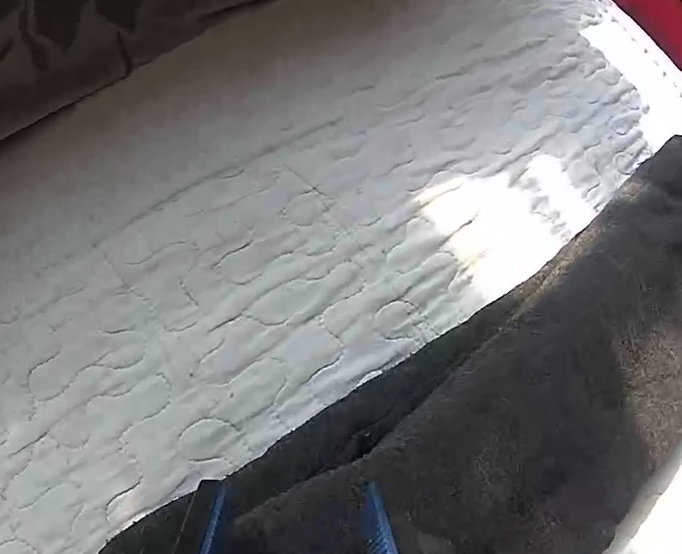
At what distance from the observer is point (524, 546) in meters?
0.150

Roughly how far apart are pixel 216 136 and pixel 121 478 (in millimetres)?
161

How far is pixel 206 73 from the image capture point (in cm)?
26.0

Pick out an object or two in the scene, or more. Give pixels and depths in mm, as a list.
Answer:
- white quilted bed [152, 243]: 217 mm

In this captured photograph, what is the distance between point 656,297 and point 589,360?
2.24 inches

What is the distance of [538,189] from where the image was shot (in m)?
0.270

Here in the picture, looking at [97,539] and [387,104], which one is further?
[387,104]

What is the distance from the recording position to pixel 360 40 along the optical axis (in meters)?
0.289

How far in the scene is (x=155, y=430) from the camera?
0.613 ft

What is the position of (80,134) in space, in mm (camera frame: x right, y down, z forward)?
(-126, -75, 233)

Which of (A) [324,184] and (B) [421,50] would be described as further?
(B) [421,50]

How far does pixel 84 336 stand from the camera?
195mm

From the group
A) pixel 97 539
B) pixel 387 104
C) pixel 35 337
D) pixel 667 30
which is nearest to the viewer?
pixel 97 539

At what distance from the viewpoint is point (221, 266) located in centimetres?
21.9

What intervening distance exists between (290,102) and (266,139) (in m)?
0.028

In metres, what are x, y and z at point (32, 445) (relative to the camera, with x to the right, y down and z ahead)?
(-0.121, 0.063, 0.174)

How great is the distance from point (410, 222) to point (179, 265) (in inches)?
4.18

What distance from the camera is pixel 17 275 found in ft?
0.656
